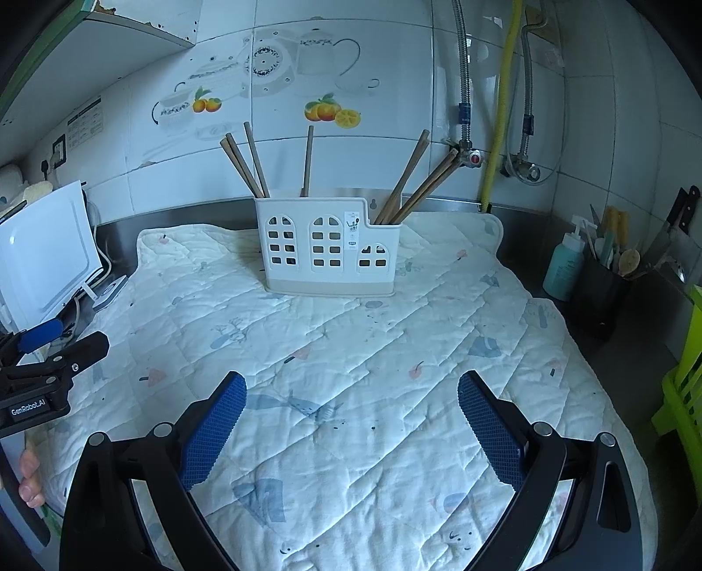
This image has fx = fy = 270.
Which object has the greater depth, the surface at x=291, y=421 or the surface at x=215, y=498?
The surface at x=291, y=421
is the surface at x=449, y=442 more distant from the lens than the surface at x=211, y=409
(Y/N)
Y
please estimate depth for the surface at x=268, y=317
Around 341 mm
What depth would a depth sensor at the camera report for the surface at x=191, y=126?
Around 378 mm
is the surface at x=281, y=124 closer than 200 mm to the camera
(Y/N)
N
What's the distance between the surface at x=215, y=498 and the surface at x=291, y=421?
Around 100 mm
